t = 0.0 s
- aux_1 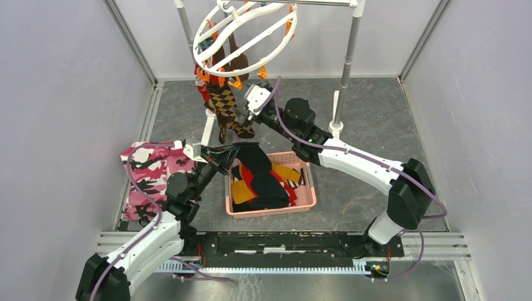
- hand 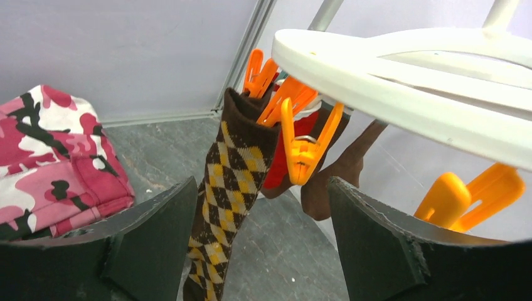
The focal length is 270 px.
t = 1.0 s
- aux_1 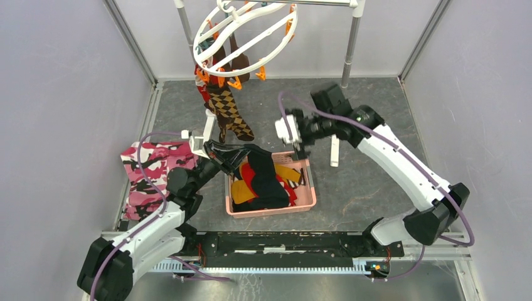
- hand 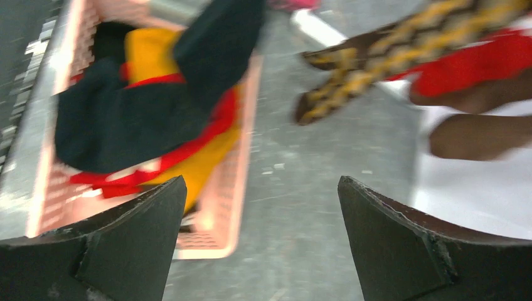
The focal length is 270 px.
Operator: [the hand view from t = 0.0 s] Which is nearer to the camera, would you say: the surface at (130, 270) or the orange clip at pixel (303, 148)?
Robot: The surface at (130, 270)
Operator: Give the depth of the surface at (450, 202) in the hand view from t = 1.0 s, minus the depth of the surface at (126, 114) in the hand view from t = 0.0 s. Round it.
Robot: -0.12 metres
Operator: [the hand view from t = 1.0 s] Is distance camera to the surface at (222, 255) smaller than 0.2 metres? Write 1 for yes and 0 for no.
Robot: 0
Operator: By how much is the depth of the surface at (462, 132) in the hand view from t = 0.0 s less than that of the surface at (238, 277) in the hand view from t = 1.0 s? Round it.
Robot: 0.33 metres
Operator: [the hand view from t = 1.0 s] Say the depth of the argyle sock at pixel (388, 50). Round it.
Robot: 0.29 metres
